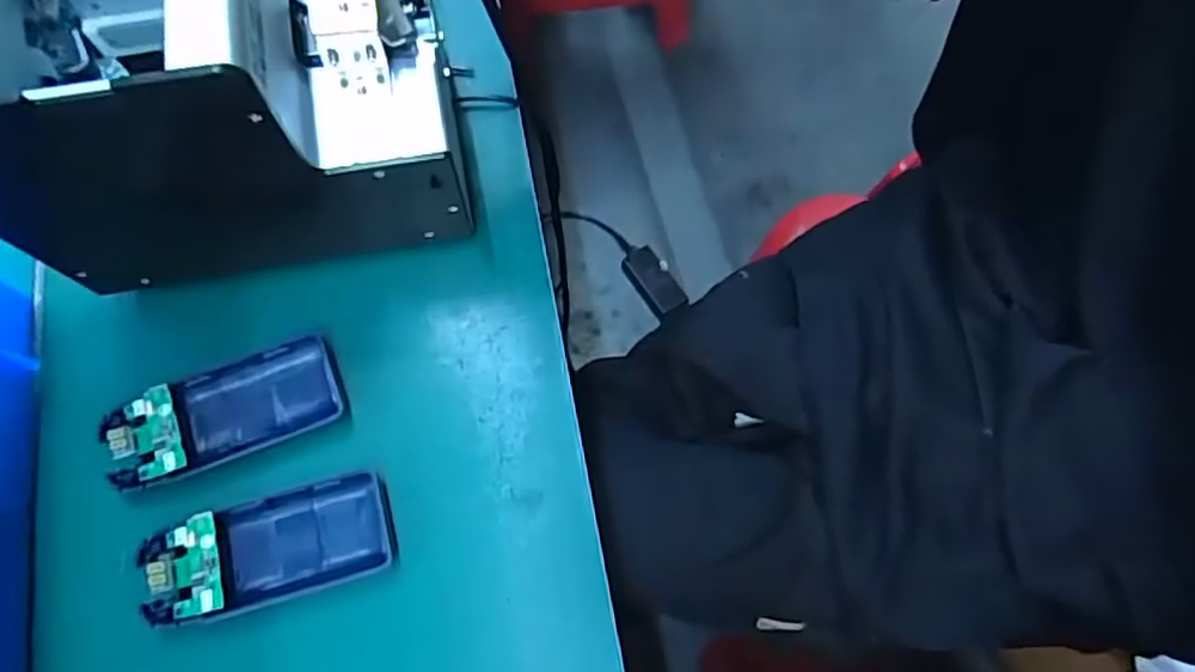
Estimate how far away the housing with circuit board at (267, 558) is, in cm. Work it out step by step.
Edge pixels: (145, 582), (391, 519)
True size ≈ 11.0 cm
Size in pixels = √((391 - 145)² + (582 - 519)²) = 254 px
Focal length ≈ 710 px
Distance from the camera = focal length · true size / size in pixels = 710 · 11.0 / 254 = 30.7 cm
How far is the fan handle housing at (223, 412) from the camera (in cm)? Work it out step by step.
Edge pixels: (108, 452), (340, 376)
True size ≈ 11.1 cm
Size in pixels = √((340 - 108)² + (452 - 376)²) = 244 px
Distance from the camera = focal length · true size / size in pixels = 710 · 11.1 / 244 = 32.3 cm
